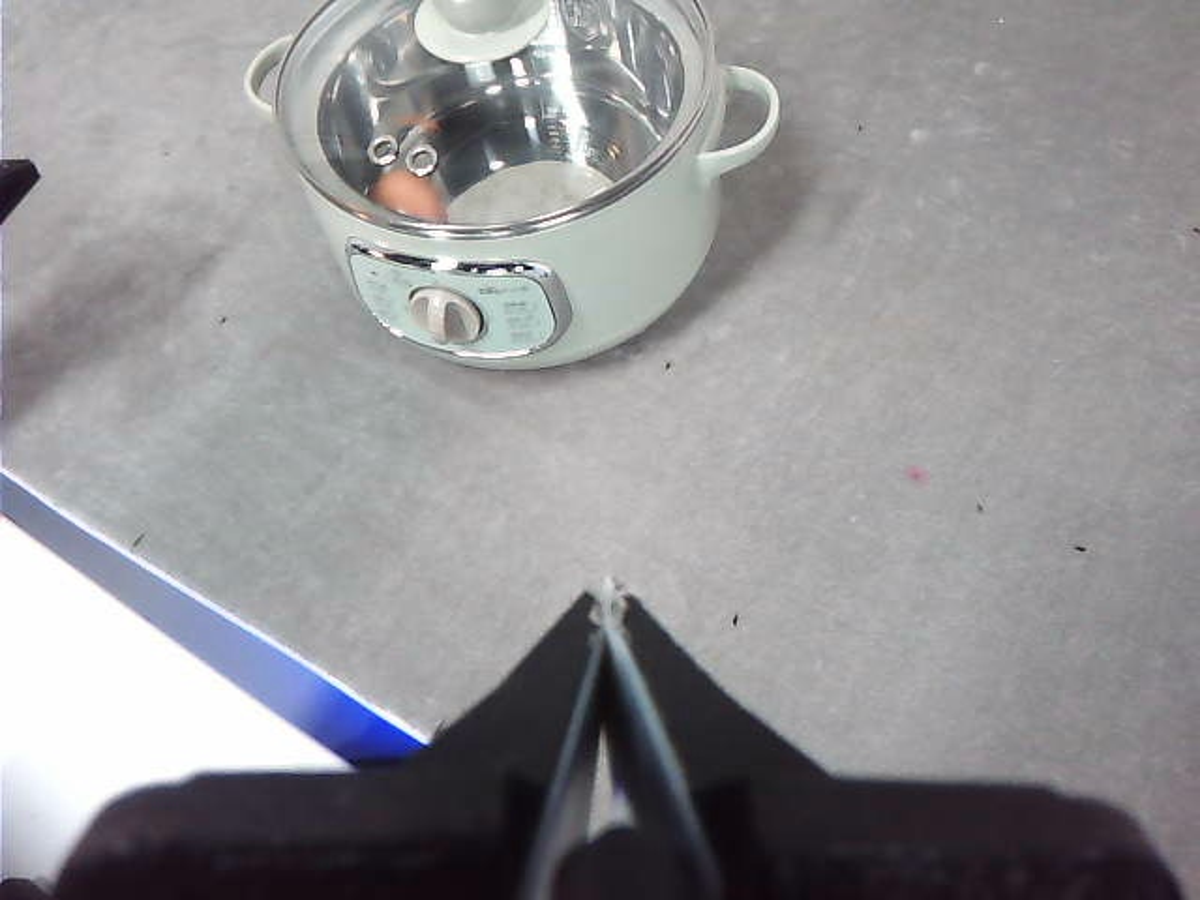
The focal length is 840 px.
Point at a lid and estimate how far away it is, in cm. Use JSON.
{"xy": [522, 141], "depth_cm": 55.8}
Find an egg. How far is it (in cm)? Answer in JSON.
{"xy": [409, 195], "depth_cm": 50.6}
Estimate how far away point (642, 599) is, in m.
0.453
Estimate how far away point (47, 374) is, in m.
0.551
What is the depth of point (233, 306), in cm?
56.6
